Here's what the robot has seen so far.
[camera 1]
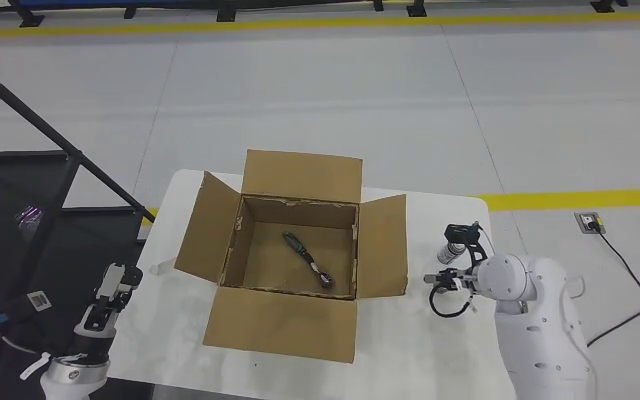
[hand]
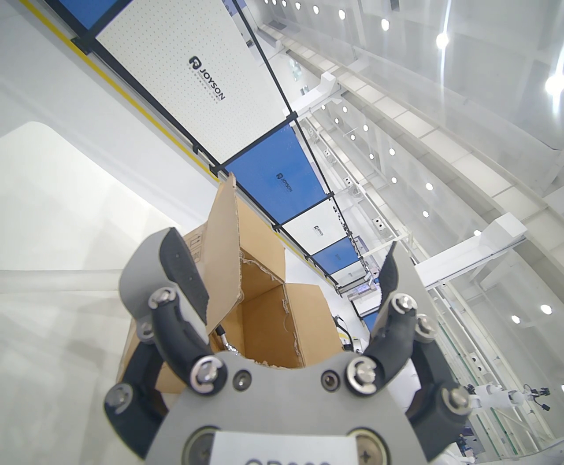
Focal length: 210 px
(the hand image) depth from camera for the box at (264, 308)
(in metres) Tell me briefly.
Maybe 0.59 m.
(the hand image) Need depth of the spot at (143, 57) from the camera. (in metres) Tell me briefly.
Close to 1.58 m.
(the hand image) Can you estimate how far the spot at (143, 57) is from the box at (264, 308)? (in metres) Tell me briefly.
I get 2.20 m.
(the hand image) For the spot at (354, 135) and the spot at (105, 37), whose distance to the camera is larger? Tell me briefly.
The spot at (354, 135) is more distant.
